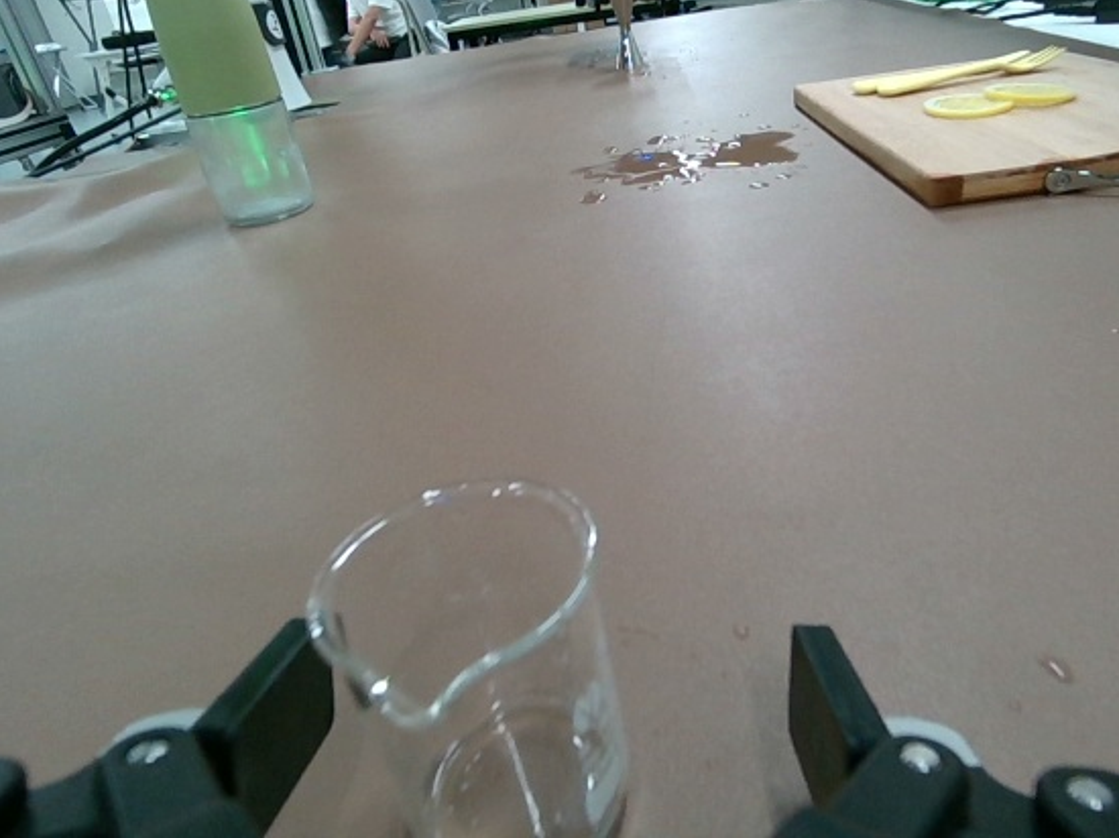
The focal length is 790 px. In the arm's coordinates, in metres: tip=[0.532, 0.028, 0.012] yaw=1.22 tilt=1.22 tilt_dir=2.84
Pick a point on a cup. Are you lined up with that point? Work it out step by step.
Cup: pixel (454, 613)
Spot straight below the gripper: (582, 698)
Gap right in the picture ≈ -0.033 m
Gap up in the picture ≈ 0.028 m
Picture right, in the arm's axes = (cos(yaw), sin(yaw)) = (cos(1.22), sin(1.22)) = (0.344, 0.939)
Picture up, in the arm's axes = (-sin(yaw), cos(yaw)) = (-0.939, 0.344)
Move = gap right * picture right + gap up * picture up = -0.033 * (0.344, 0.939) + 0.028 * (-0.939, 0.344) = (-0.038, -0.021) m
New position = tip + move = (0.532, 0.028) + (-0.038, -0.021) = (0.494, 0.007) m
Length of the move = sqrt((-0.038)^2 + (-0.021)^2) = 0.043 m
Lined up (within 0.02 m)? 0.043 >= 0.02, so no
